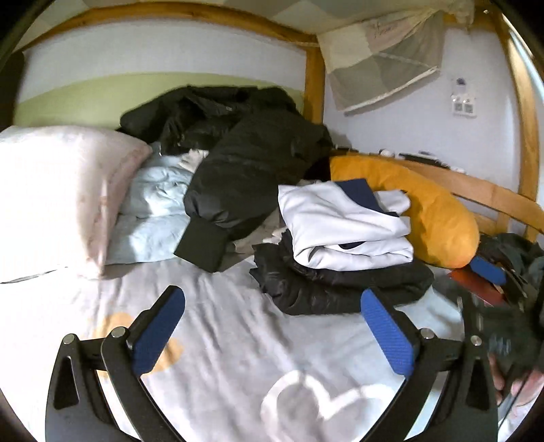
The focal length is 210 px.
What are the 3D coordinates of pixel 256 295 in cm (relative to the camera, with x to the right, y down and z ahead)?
(-2.3, 10.7, 31.5)

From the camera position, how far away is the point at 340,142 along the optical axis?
903 millimetres

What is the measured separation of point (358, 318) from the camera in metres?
0.263

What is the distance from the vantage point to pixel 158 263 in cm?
36.8

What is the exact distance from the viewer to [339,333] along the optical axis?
0.787 feet

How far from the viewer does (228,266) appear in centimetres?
38.4

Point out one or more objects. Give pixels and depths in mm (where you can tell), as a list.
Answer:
- wooden bed rail (493, 197)
- pale pink pillow (58, 190)
- black puffer jacket (252, 170): 416 mm
- folded black garment (337, 286): 278 mm
- light blue quilt (153, 204): 432 mm
- white folded garment (343, 224): 280 mm

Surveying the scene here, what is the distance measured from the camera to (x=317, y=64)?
82.8cm

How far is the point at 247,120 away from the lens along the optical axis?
45.2 cm

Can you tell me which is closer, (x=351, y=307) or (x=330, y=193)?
(x=351, y=307)

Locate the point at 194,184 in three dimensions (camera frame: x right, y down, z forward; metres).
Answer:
(-0.142, -0.079, 0.363)

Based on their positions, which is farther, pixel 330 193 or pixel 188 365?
pixel 330 193

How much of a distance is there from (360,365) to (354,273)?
0.134m

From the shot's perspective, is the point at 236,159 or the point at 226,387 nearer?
the point at 226,387

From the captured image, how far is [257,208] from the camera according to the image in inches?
15.43

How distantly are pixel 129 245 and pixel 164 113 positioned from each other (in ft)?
1.278

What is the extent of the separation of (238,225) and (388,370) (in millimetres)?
326

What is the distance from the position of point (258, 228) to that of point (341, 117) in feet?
2.555
